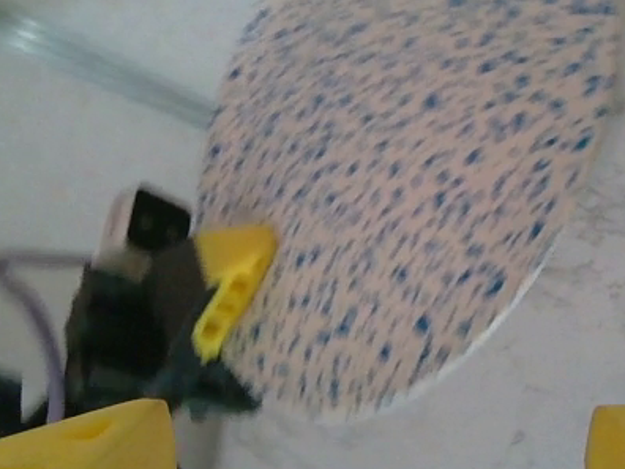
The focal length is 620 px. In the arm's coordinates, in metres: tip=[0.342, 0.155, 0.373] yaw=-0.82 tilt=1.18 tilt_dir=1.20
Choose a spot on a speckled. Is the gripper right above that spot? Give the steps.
Speckled: pixel (417, 90)
Spot straight below the gripper: right of the picture
Error right in the picture ≈ -0.056 m
Error up in the picture ≈ 0.145 m
Picture right, in the arm's axes = (cos(yaw), sin(yaw)) = (cos(-0.82), sin(-0.82)) = (0.682, -0.731)
Picture up, in the arm's axes = (-sin(yaw), cos(yaw)) = (0.731, 0.682)
Move = error right × picture right + error up × picture up = -0.056 × (0.682, -0.731) + 0.145 × (0.731, 0.682) = (0.068, 0.140) m
Goal = tip + move = (0.342, 0.155) + (0.068, 0.140) = (0.410, 0.295) m
Distance to move = √(0.068² + 0.140²) = 0.156 m
Lined up (within 0.02 m)? 0.156 ≥ 0.02, so no
